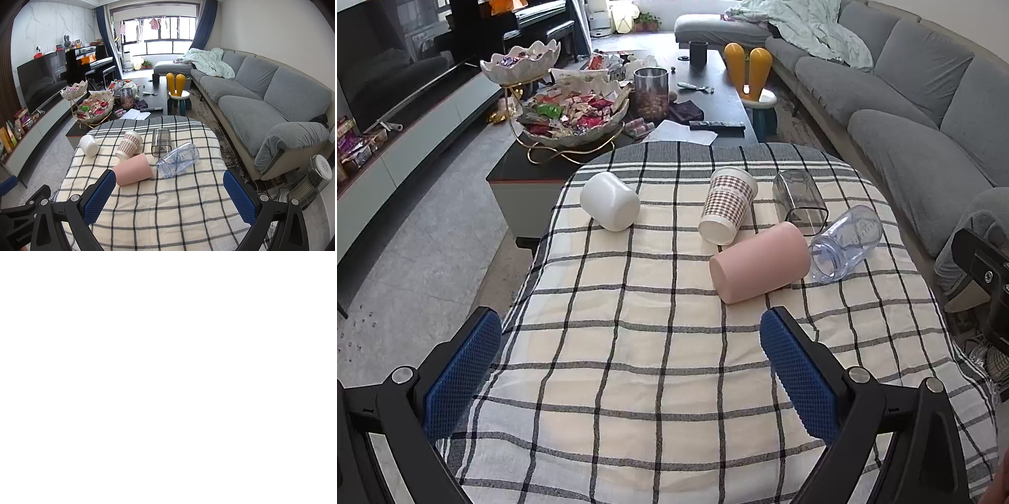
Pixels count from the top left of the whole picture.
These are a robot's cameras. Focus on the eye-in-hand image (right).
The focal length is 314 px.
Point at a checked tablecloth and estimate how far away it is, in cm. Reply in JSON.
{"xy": [660, 358], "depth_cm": 31.5}
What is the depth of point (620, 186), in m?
0.431
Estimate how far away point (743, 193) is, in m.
0.410
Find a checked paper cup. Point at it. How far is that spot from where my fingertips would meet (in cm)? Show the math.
Where the fingertips would meet: pixel (629, 302), depth ≈ 13.1 cm
Checked paper cup: pixel (726, 203), depth ≈ 39.9 cm
Forward = object depth − fingertip depth = 39.9 − 13.1 = 26.8 cm
Right of the fingertips ≈ 12.8 cm
Down from the fingertips ≈ -5.8 cm
Total distance = √(forward² + right² + down²) = √(26.8² + 12.8² + (-5.8)²) = 30.3 cm
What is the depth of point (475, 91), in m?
1.796
